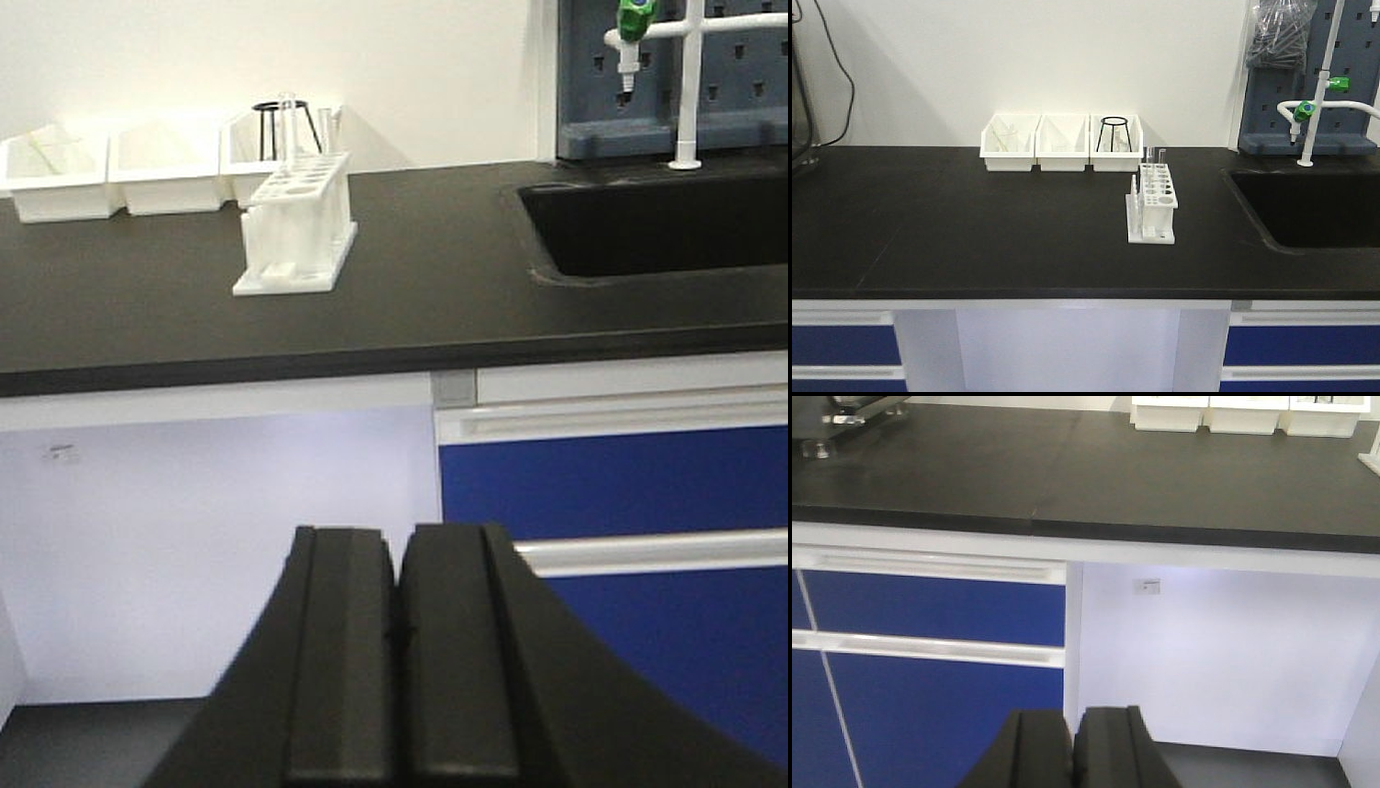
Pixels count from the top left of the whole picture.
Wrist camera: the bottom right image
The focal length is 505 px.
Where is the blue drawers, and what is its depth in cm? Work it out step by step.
Position in the image: (931, 605)
Endpoints: (811, 600), (1062, 615)
Size in the image = √((1062 − 811)² + (615 − 600)²) = 251 px
Actual size ≈ 38.2 cm
Depth = focal length × actual size ÷ size in the image = 505 × 38.2 ÷ 251 = 76.9 cm
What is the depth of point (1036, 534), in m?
0.66
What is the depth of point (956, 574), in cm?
72.2
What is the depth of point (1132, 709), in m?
0.11
